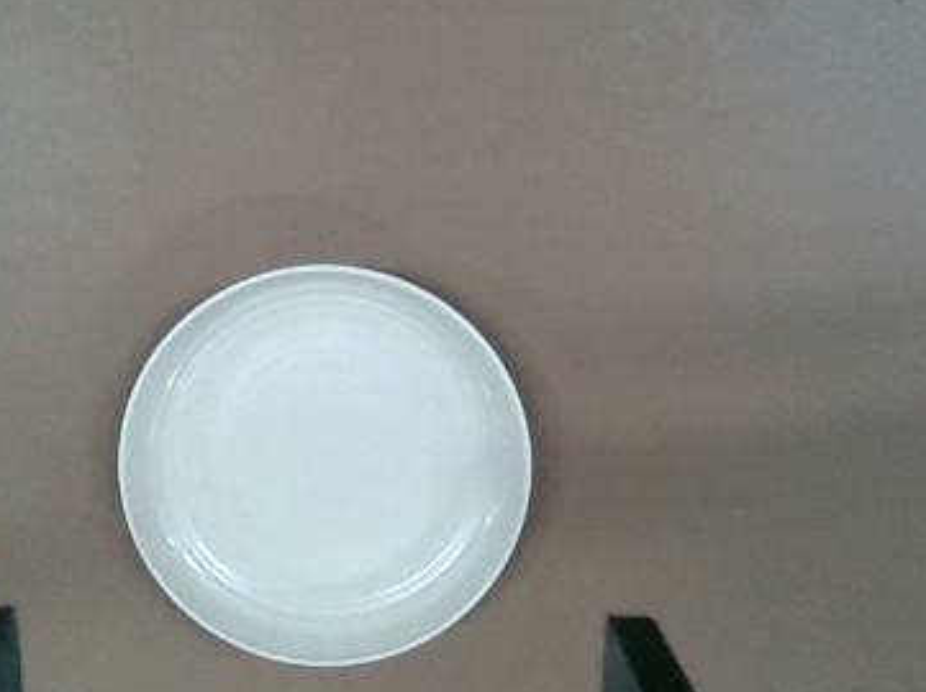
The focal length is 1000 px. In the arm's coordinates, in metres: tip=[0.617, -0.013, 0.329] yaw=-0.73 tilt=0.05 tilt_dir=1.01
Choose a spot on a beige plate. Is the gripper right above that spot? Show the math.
Beige plate: pixel (324, 465)
Where the gripper would land: (363, 350)
Error right in the picture ~ -0.021 m
Error up in the picture ~ -0.058 m
Picture right, in the arm's axes = (cos(yaw), sin(yaw)) = (cos(-0.73), sin(-0.73)) = (0.745, -0.667)
Picture up, in the arm's axes = (-sin(yaw), cos(yaw)) = (0.667, 0.745)
Move = error right * picture right + error up * picture up = -0.021 * (0.745, -0.667) + (-0.058) * (0.667, 0.745) = (-0.054, -0.029) m
New position = tip + move = (0.617, -0.013) + (-0.054, -0.029) = (0.563, -0.042) m
Length of the move = sqrt((-0.054)**2 + (-0.029)**2) = 0.061 m
Lined up (within 0.02 m)? 0.061 >= 0.02, so no
